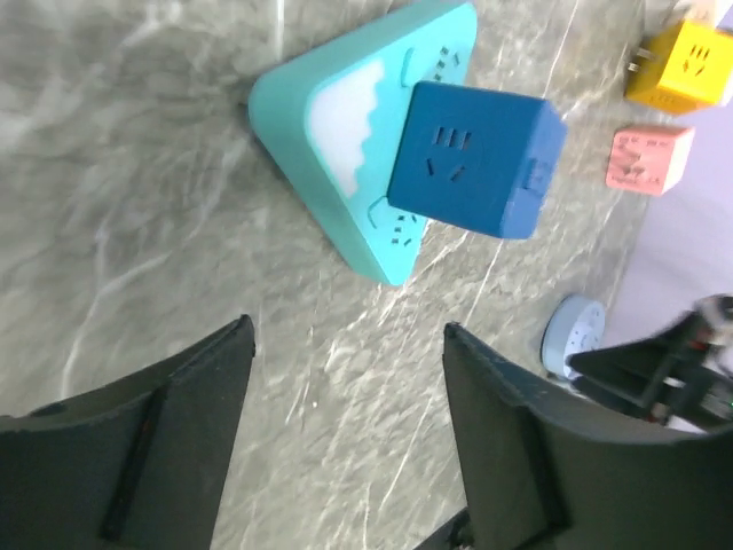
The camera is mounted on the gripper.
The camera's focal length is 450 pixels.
**Suppose the yellow plastic socket cube at 680,77 is slid to the right in the camera's view while the gripper stays still. Relative to the gripper, is the yellow plastic socket cube at 680,77 moving toward it or away from it?
1) toward it 2) away from it**
2

**If the image is covered over from the top downward, is the round blue socket hidden before the yellow plastic socket cube at 680,77?
1) no 2) yes**
1

